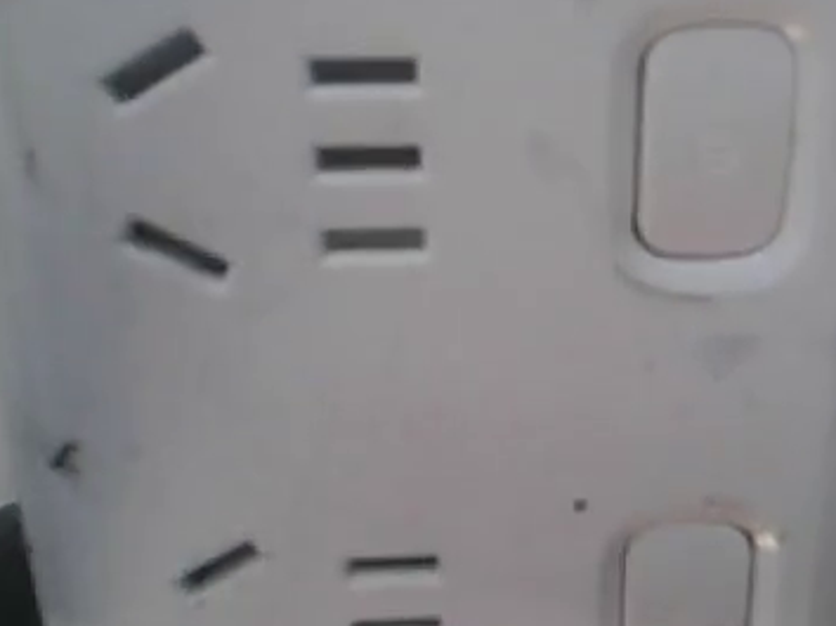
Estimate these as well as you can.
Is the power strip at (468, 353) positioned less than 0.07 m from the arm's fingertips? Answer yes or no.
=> yes
